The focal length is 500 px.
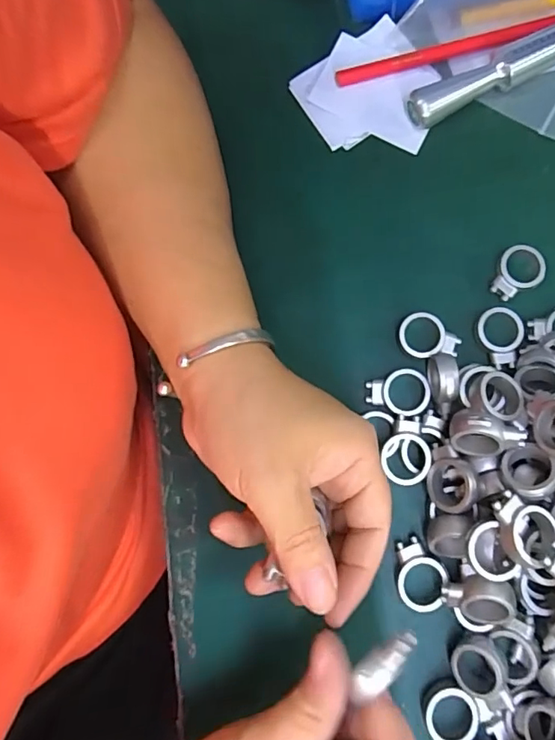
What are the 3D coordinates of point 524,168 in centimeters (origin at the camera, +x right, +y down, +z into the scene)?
(15.1, -12.3, 27.1)

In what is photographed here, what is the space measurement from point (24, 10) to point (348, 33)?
19.6cm

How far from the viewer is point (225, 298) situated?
22.8 cm

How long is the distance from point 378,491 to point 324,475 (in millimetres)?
24

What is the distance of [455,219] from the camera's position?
0.909 feet

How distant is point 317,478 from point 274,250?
142mm

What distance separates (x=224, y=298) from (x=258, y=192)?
0.332 feet

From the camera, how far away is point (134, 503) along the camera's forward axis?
343mm

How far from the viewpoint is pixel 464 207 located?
0.907 feet

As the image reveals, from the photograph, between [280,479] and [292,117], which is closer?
[280,479]

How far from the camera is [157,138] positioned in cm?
24.2

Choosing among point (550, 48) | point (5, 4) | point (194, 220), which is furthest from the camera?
point (550, 48)

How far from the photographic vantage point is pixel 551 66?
26.8 centimetres

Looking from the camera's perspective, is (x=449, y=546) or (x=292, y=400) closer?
(x=292, y=400)

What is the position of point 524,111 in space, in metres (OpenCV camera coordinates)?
(0.159, -0.166, 0.283)

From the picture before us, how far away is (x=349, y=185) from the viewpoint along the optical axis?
0.291m

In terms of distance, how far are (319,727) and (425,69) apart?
338mm

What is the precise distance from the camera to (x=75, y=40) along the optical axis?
0.194m

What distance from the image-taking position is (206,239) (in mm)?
234

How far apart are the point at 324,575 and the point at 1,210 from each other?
17.8cm

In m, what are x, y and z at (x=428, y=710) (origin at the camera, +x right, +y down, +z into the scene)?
(0.075, 0.163, 0.241)

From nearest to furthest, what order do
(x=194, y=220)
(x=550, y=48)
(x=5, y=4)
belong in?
(x=5, y=4) → (x=194, y=220) → (x=550, y=48)
